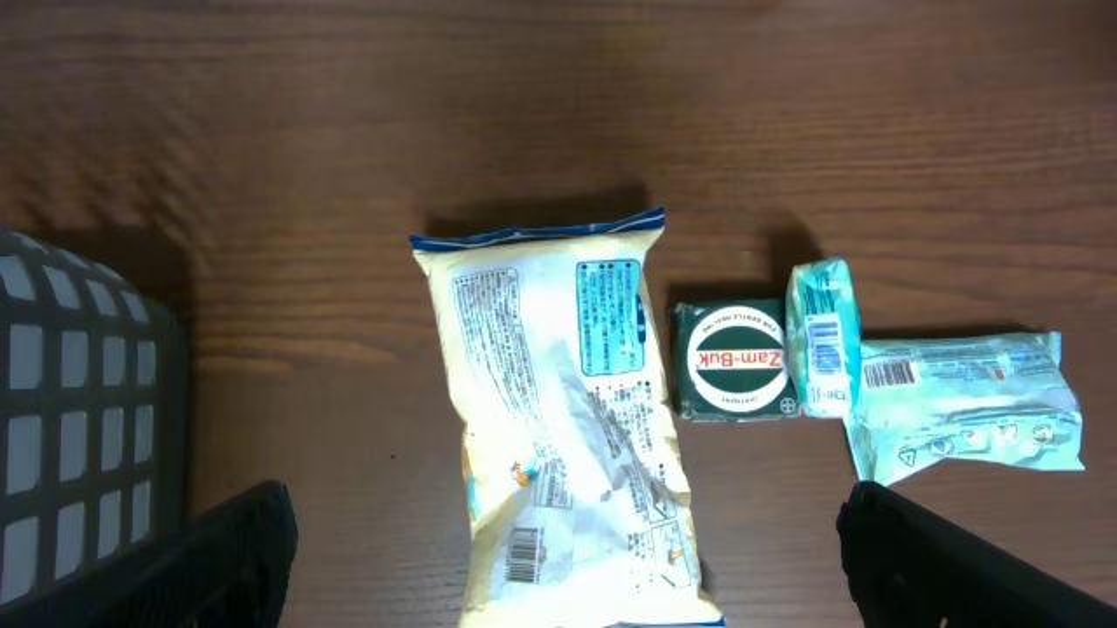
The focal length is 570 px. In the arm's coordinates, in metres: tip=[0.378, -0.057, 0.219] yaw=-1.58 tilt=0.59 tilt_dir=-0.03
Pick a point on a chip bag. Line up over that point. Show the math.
Chip bag: at (568, 435)
Going straight down, the gripper lands at: (554, 434)
Offset right in the picture ≈ 0.007 m
Offset up in the picture ≈ 0.000 m
Picture right, in the arm's axes = (cos(yaw), sin(yaw)) = (cos(-1.58), sin(-1.58)) = (-0.009, -1.000)
Picture up, in the arm's axes = (-sin(yaw), cos(yaw)) = (1.000, -0.009)
Move = offset right × picture right + offset up × picture up = 0.007 × (-0.009, -1.000) + 0.000 × (1.000, -0.009) = (0.000, -0.007) m
Goal = tip + move = (0.378, -0.057) + (0.000, -0.007) = (0.378, -0.064) m
Length of the move = √(0.000² + (-0.007)²) = 0.007 m
Already lined up (within 0.02 m)? 0.007 < 0.02, so yes
